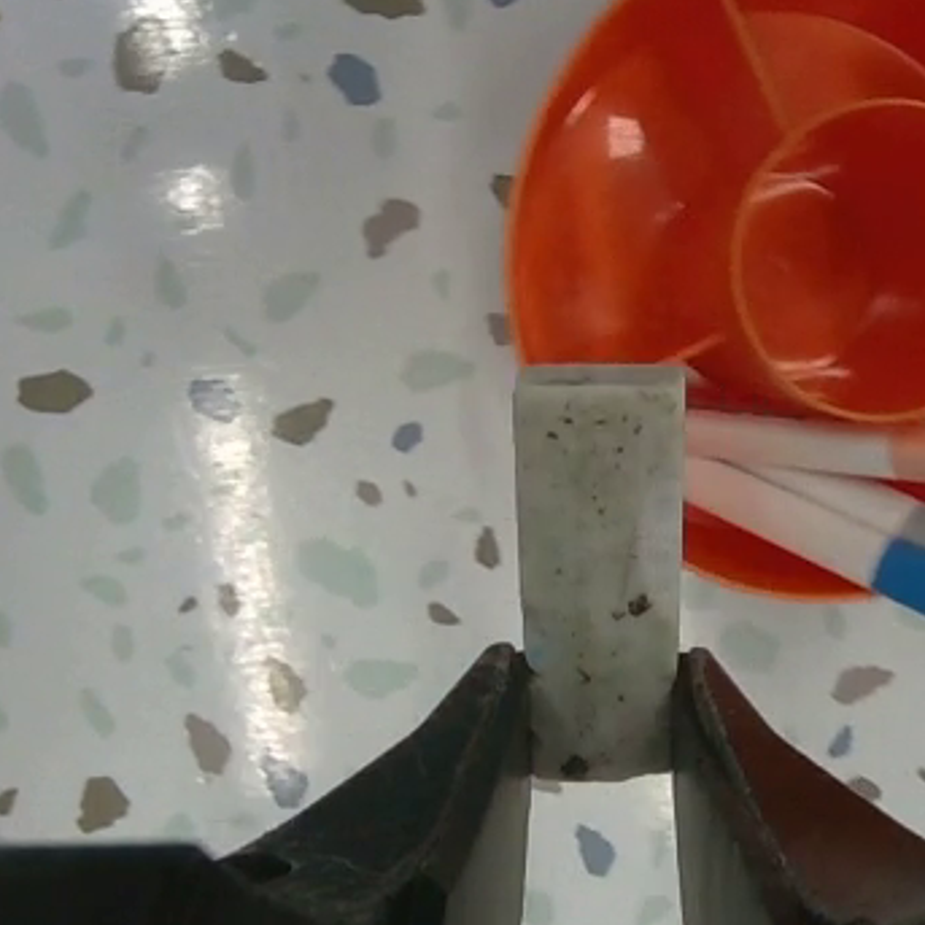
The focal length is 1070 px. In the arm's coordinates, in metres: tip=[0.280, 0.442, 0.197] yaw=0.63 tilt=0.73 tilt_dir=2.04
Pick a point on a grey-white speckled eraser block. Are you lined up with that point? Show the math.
Grey-white speckled eraser block: pixel (597, 521)
Going straight down, the gripper lands at: (602, 661)
Gap right in the picture ≈ -0.003 m
Gap up in the picture ≈ 0.023 m
Picture right, in the arm's axes = (cos(yaw), sin(yaw)) = (cos(0.63), sin(0.63)) = (0.808, 0.589)
Picture up, in the arm's axes = (-sin(yaw), cos(yaw)) = (-0.589, 0.808)
Move = gap right * picture right + gap up * picture up = -0.003 * (0.808, 0.589) + 0.023 * (-0.589, 0.808) = (-0.016, 0.017) m
Goal = tip + move = (0.280, 0.442) + (-0.016, 0.017) = (0.264, 0.459) m
Distance to move = sqrt((-0.016)^2 + 0.017^2) = 0.023 m
Lined up (within 0.02 m)? 0.023 >= 0.02, so no
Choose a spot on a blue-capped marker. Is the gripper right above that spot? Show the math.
Blue-capped marker: pixel (915, 573)
Going straight down, the gripper lands at: (602, 661)
Gap right in the picture ≈ 0.078 m
Gap up in the picture ≈ -0.003 m
Picture right, in the arm's axes = (cos(yaw), sin(yaw)) = (cos(0.63), sin(0.63)) = (0.808, 0.589)
Picture up, in the arm's axes = (-sin(yaw), cos(yaw)) = (-0.589, 0.808)
Move = gap right * picture right + gap up * picture up = 0.078 * (0.808, 0.589) + (-0.003) * (-0.589, 0.808) = (0.065, 0.044) m
Goal = tip + move = (0.280, 0.442) + (0.065, 0.044) = (0.345, 0.486) m
Distance to move = sqrt(0.065^2 + 0.044^2) = 0.078 m
Lined up (within 0.02 m)? 0.078 >= 0.02, so no
